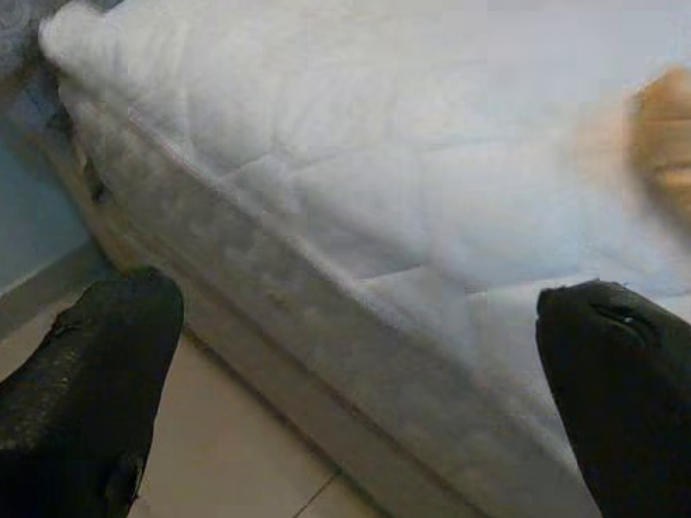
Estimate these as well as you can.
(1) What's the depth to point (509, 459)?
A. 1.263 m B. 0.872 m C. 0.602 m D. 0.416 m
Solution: D
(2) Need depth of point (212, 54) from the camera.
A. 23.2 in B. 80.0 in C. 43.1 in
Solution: A
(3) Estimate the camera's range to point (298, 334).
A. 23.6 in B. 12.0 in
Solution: A
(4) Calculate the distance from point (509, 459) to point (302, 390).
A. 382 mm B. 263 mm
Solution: A
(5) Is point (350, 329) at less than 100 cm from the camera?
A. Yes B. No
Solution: A
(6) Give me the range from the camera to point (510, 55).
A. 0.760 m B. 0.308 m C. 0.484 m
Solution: C
